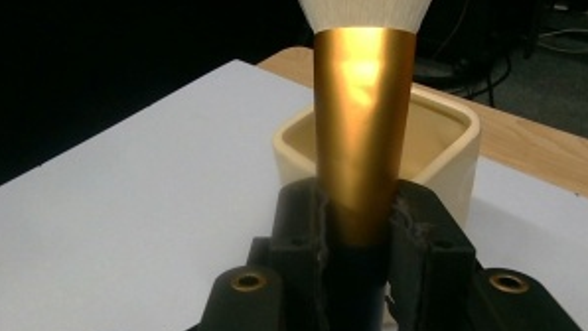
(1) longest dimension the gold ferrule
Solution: 0.044 meters
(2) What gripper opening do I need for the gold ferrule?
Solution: 0.018 meters
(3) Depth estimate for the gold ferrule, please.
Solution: 0.081 meters
